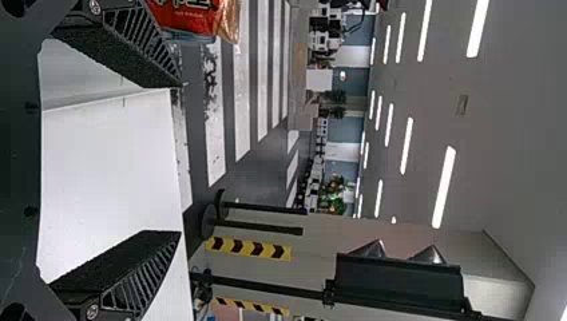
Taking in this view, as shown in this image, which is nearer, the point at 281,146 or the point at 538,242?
the point at 538,242

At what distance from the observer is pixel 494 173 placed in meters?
2.863

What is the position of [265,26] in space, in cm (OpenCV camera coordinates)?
(-25.8, -189.6, 411.4)

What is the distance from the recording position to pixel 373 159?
418.07 inches

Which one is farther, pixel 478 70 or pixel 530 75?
pixel 478 70

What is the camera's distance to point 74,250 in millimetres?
407

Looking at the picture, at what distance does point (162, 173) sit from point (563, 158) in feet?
8.676

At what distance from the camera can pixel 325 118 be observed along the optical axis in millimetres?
14413

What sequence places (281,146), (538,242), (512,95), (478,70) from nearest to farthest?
1. (538,242)
2. (512,95)
3. (478,70)
4. (281,146)

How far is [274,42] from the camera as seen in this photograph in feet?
15.560

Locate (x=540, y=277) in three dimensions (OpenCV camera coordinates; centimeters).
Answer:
(192.8, 88.9, 215.7)

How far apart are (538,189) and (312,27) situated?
7577 mm

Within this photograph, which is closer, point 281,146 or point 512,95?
point 512,95

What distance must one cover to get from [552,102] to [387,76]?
773.4 cm

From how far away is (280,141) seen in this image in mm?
5933

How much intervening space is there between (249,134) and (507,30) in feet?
9.778

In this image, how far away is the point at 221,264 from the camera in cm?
271.3

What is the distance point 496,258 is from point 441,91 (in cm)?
280.8

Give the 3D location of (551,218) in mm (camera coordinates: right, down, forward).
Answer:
(1952, 435, 2095)

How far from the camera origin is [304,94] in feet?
25.306

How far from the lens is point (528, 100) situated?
7.982 ft

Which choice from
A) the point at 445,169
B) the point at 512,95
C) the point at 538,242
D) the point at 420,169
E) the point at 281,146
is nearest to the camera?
the point at 538,242

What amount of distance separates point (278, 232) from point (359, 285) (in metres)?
0.924
